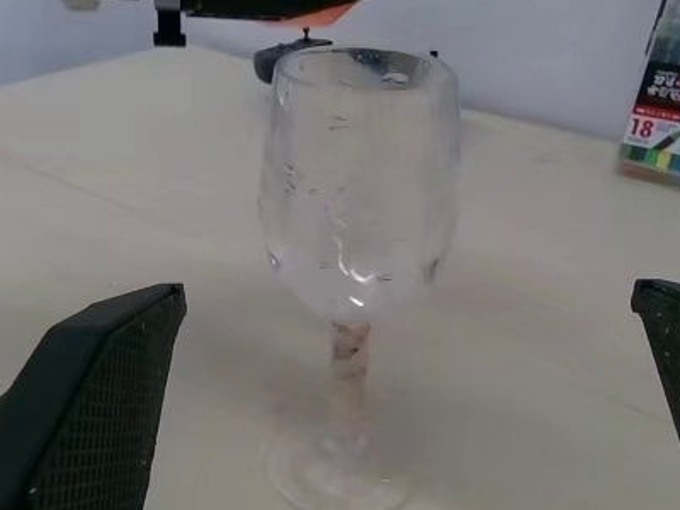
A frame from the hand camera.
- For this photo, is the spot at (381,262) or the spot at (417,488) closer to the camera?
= spot at (381,262)
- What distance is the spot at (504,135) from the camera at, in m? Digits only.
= 0.667
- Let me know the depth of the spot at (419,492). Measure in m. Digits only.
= 0.276
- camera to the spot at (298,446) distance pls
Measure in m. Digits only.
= 0.296
